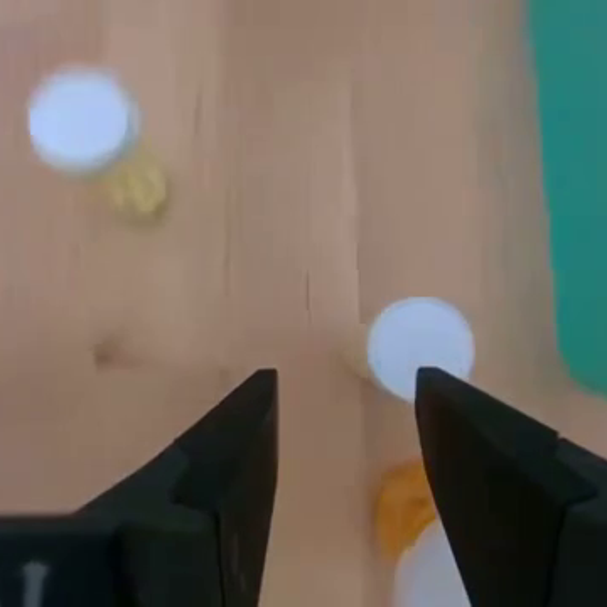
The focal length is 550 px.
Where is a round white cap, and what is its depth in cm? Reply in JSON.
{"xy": [418, 344], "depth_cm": 13.3}
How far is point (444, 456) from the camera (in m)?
0.089
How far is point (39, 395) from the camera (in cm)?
18.8
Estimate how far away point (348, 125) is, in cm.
20.2
